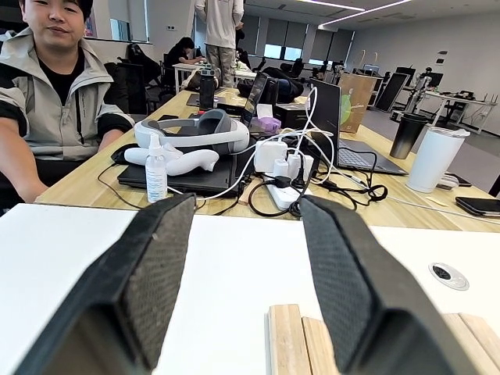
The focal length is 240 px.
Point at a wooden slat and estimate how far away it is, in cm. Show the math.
Pixel: (287, 340)
Opposite edges: (269, 341), (304, 339)
Size in the image = √((304 - 269)² + (341 - 339)²) = 35 px
Actual size ≈ 3.7 cm
Depth = focal length × actual size / size in the image = 240 × 3.7 / 35 = 25.4 cm
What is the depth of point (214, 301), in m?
0.296
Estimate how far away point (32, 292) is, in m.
0.277
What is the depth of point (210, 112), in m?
0.681
